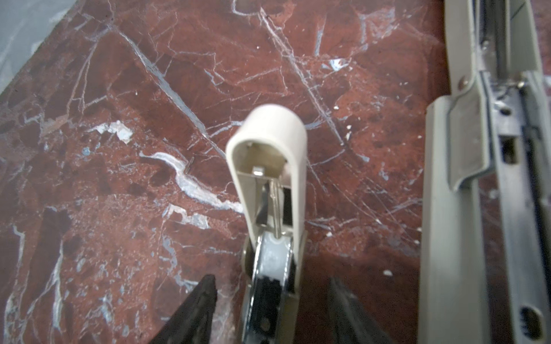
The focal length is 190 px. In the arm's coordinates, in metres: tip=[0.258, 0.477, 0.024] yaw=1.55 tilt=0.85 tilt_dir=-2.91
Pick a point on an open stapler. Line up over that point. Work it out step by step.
Open stapler: at (266, 128)
Going straight down, the gripper lands at: (266, 284)
Error right in the image: about 0.018 m
Error up in the image: about 0.043 m
Image right, in the arm's axes = (cos(yaw), sin(yaw)) = (cos(1.55), sin(1.55)) = (0.021, 1.000)
Image up, in the arm's axes = (-sin(yaw), cos(yaw)) = (-1.000, 0.021)
Move = error right * image right + error up * image up = 0.018 * (0.021, 1.000) + 0.043 * (-1.000, 0.021) = (-0.043, 0.019) m
New position = tip + move = (0.258, 0.477) + (-0.043, 0.019) = (0.215, 0.496) m
Distance to move = sqrt((-0.043)^2 + 0.019^2) = 0.047 m
Already lined up (within 0.02 m)? 0.047 >= 0.02, so no
